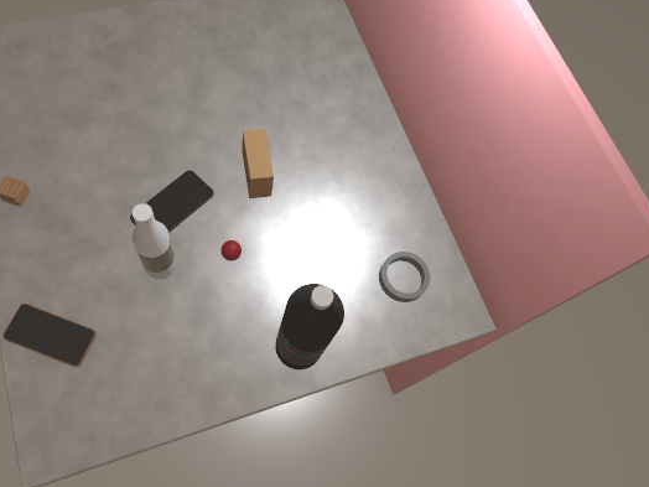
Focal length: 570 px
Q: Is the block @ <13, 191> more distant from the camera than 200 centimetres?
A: no
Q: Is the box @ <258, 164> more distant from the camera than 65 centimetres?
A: yes
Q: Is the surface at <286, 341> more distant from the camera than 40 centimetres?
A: yes
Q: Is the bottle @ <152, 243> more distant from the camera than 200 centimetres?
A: no
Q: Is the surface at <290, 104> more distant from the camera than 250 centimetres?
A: no
